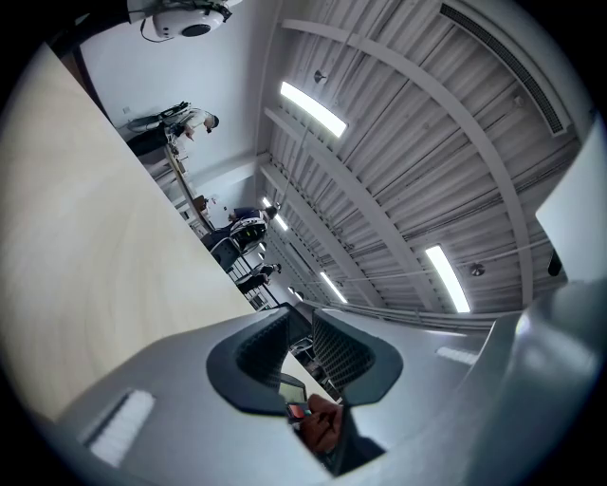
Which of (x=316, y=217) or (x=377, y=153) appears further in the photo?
(x=316, y=217)

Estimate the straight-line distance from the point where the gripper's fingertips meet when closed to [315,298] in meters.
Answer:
5.208

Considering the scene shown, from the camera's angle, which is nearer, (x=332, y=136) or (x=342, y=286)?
(x=332, y=136)

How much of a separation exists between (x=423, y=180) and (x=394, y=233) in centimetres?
98.4

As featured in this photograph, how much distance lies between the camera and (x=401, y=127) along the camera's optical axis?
128.9 cm

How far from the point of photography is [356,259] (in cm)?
362.5

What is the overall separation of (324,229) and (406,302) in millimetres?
2821

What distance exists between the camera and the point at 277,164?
3811 mm

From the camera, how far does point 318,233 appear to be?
3.681 metres

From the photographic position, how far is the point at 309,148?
234.8 centimetres

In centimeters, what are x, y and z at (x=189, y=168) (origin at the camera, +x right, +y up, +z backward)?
(-244.8, 159.9, -247.2)

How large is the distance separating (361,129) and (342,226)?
6.757 feet

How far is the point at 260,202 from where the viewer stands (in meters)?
5.274

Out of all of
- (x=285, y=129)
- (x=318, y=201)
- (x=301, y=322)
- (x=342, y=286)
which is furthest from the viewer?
(x=342, y=286)

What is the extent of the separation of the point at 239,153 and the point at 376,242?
12.833 ft

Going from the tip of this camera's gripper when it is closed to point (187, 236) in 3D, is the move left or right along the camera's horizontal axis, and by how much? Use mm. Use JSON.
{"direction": "left", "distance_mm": 363}

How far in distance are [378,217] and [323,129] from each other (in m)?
1.826

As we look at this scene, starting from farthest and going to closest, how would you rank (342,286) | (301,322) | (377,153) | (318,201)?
(342,286)
(318,201)
(377,153)
(301,322)

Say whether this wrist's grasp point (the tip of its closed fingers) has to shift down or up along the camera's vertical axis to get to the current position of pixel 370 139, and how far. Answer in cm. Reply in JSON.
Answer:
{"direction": "up", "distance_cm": 153.4}

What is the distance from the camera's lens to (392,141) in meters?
1.495

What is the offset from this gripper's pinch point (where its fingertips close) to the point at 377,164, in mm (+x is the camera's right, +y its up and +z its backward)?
(1145, 1213, -1757)

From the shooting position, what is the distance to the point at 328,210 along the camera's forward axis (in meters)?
3.346

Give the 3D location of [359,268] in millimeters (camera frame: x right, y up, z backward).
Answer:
(1603, -732, -3678)

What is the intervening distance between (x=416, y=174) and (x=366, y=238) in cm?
166.7

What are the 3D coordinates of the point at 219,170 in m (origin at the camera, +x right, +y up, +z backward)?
(-2.025, 1.771, -3.083)

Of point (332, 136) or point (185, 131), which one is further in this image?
point (332, 136)

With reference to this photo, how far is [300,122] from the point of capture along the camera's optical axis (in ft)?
7.845
